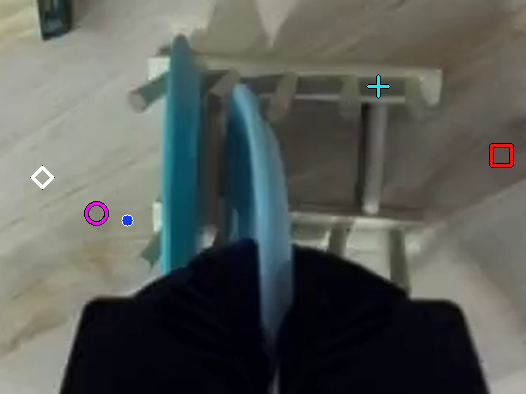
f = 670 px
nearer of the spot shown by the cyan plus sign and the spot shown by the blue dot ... the spot shown by the cyan plus sign
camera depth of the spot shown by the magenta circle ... 33.8 cm
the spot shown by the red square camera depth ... 30.2 cm
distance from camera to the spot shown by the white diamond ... 33.6 cm
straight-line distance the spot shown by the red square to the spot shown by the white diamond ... 22.0 cm
